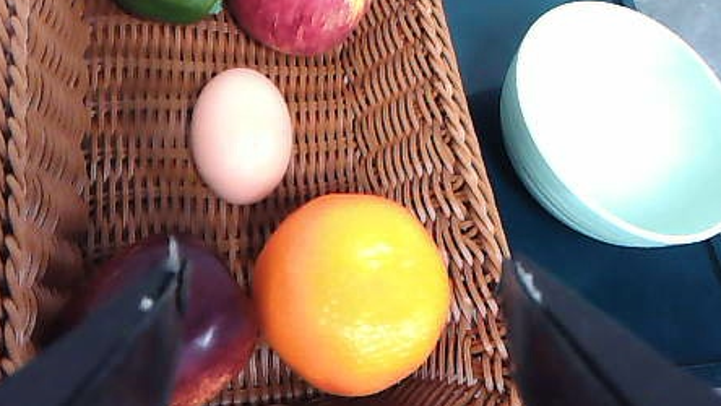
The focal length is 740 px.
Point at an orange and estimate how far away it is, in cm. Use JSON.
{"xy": [351, 286], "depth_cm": 27.0}
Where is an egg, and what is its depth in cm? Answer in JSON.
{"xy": [239, 120], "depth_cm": 31.1}
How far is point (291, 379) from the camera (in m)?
0.306
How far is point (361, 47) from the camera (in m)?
0.386
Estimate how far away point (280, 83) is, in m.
0.372
